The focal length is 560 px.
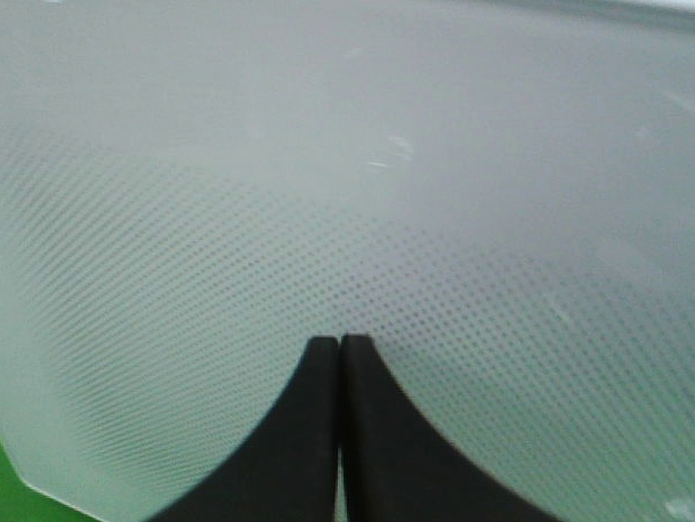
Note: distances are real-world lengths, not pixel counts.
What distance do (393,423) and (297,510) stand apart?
0.03m

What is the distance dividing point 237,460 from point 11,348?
18.0cm

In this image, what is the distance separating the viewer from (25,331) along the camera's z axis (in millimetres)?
206

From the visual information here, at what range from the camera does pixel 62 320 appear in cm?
19.4

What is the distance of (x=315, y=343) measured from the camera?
0.375ft

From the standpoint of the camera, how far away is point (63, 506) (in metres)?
0.29

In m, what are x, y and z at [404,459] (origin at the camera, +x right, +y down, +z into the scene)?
(0.007, 0.026, 0.075)

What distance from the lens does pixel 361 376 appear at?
3.88 inches

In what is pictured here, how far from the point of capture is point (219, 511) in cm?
6.3

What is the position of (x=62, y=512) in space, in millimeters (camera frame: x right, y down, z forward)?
(-144, 126, 291)

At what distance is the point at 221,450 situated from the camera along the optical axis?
0.19m

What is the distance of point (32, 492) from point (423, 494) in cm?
30.1

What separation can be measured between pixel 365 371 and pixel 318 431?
0.02 m

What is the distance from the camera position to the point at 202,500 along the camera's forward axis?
0.07m

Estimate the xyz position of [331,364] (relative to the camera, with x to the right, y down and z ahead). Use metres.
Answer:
(-0.003, 0.019, 0.103)

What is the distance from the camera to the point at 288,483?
69 millimetres
